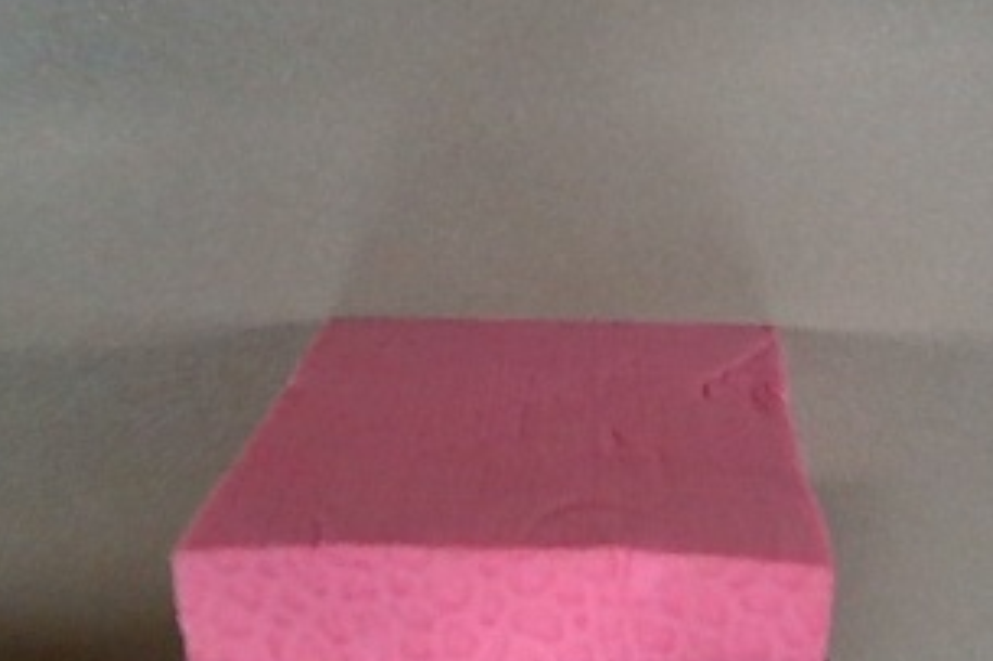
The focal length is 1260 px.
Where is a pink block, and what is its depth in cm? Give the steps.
Position in the image: (503, 584)
Opposite edges: (187, 639), (825, 639)
Size in the image = 825 - 187 = 638 px
Actual size ≈ 5.6 cm
Depth = focal length · actual size / size in the image = 1260 · 5.6 / 638 = 11.1 cm
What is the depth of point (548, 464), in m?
0.12
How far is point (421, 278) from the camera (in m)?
0.16
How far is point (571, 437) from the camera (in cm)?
12.9
